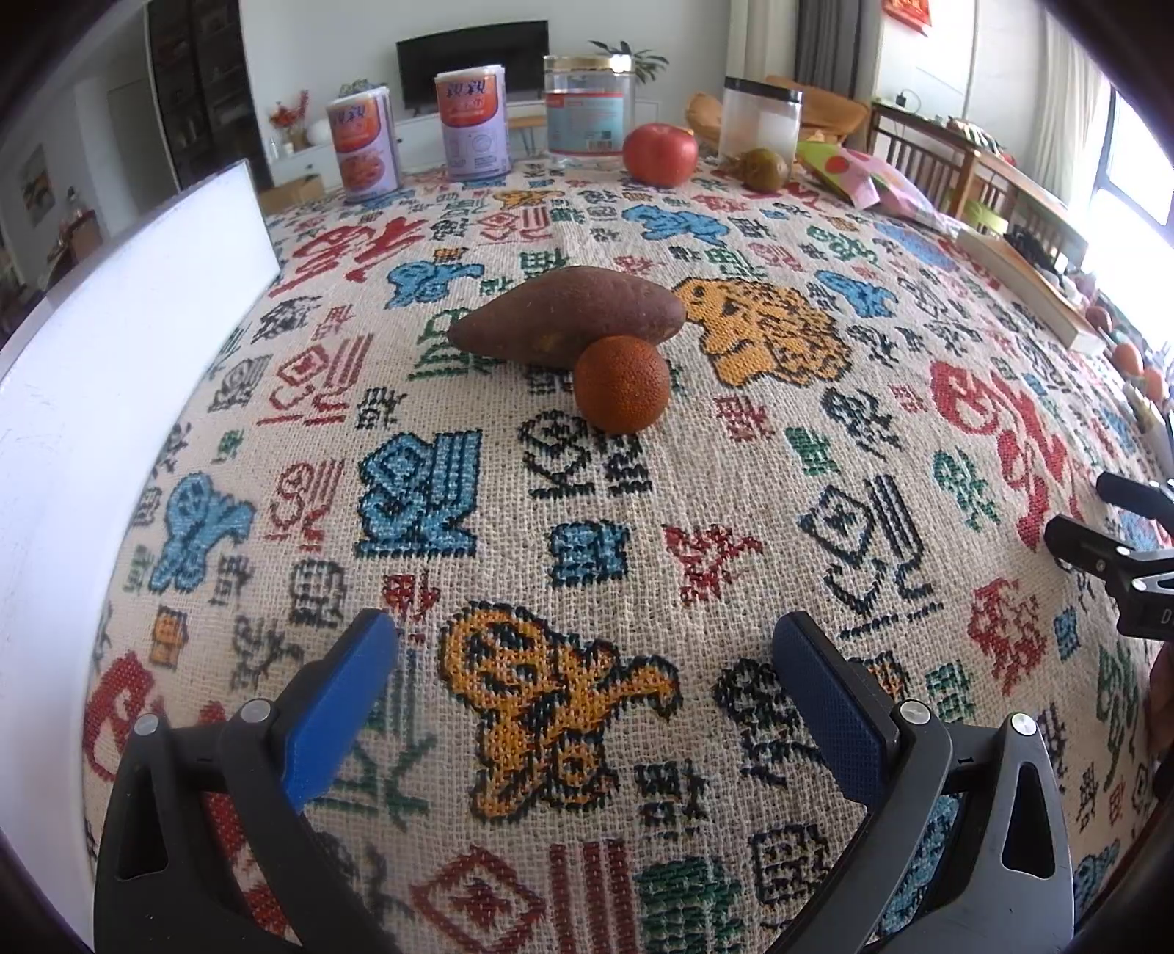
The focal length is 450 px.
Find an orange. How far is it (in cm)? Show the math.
Pixel: (622, 384)
Edge pixels: (619, 335), (624, 433)
Span in the image = √((624 − 619)² + (433 − 335)²) = 98 px
Physical span ≈ 3.1 cm
Distance from the camera = focal length × physical span ÷ span in the image = 450 × 3.1 ÷ 98 = 14.2 cm
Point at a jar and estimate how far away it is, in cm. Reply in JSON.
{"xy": [589, 111], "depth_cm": 31.5}
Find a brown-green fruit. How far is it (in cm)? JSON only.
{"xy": [764, 169], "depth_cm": 32.0}
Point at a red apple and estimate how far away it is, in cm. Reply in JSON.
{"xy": [659, 153], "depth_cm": 29.9}
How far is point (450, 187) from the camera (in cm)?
33.9
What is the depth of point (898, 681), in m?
0.097
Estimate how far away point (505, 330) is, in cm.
15.6
